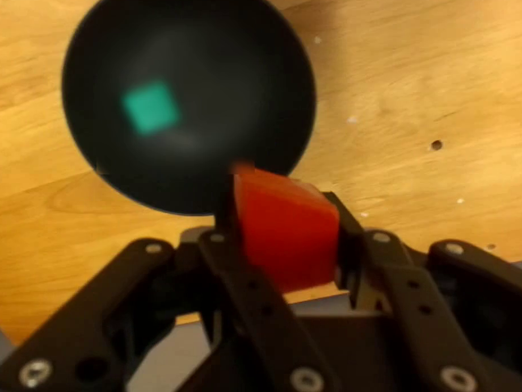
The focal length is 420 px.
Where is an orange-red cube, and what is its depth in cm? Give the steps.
Location: (293, 238)
Edges: (240, 228), (339, 228)
Size in the image = 339 - 240 = 99 px
Actual size ≈ 3.3 cm
Distance = focal length · actual size / size in the image = 420 · 3.3 / 99 = 14.0 cm
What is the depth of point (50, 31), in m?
0.320
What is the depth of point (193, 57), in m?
0.319
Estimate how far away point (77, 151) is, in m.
0.376
